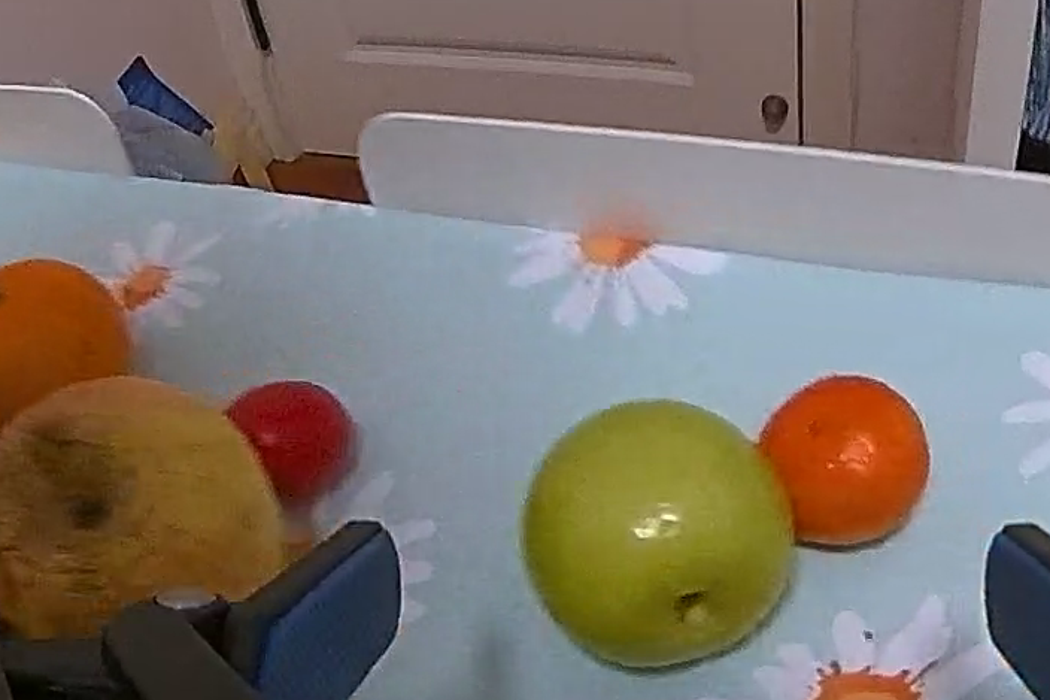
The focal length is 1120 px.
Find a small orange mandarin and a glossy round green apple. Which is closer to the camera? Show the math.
Small orange mandarin: pixel (846, 460), depth ≈ 23.5 cm
Glossy round green apple: pixel (656, 532), depth ≈ 20.7 cm
Comparison: 20.7 < 23.5
Closer to the camera: glossy round green apple
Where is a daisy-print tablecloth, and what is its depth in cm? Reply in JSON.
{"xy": [970, 315], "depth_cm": 29.4}
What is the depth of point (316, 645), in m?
0.108
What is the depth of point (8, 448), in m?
0.204
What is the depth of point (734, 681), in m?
0.228
